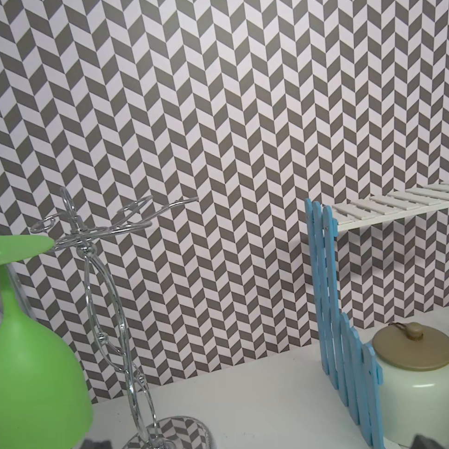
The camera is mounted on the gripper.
Prompt: In the direction the gripper is pointing, how far off is the brown lid located at (411, 346)?
Response: The brown lid located at (411, 346) is 25.1cm ahead.

Prompt: how much left or right till im lined up with the brown lid located at (411, 346)
Response: 21.0cm to the right, approximately.

